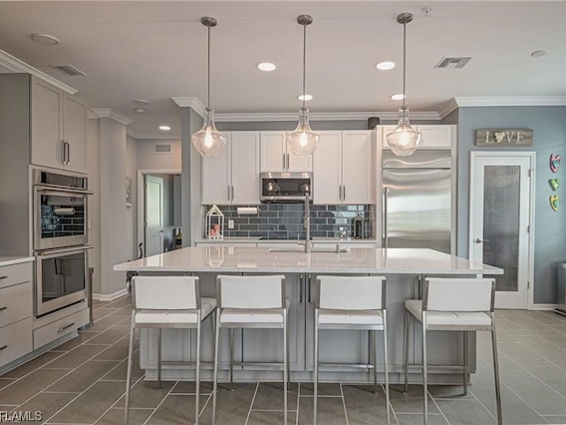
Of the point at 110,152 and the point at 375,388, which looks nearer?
the point at 375,388

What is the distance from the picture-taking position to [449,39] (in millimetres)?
3058

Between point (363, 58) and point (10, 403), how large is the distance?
383 cm

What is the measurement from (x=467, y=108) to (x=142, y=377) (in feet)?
15.4

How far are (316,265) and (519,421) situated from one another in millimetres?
1563

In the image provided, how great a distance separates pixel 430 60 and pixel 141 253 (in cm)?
552

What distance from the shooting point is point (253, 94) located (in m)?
4.54

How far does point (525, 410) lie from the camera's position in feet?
7.77

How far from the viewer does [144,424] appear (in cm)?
227

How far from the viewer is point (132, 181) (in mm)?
6589

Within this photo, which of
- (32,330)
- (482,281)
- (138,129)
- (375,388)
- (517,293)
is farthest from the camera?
(138,129)

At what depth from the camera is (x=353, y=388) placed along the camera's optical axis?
8.71ft

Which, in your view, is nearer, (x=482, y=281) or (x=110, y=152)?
(x=482, y=281)

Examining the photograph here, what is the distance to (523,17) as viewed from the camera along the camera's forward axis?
8.90ft

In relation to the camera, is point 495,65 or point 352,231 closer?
point 495,65

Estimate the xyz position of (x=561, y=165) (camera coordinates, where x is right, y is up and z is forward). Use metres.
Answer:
(3.58, 0.61, 4.67)

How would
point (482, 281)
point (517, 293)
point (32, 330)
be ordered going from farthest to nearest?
point (517, 293), point (32, 330), point (482, 281)

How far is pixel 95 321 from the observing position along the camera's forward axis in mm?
4415

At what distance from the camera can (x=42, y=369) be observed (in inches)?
122

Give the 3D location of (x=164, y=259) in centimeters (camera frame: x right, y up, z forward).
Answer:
(-86, -35, 277)

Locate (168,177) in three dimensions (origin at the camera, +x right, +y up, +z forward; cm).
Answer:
(-253, 79, 839)

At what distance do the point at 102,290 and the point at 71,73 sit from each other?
9.89 ft

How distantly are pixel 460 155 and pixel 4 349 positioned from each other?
16.8 feet
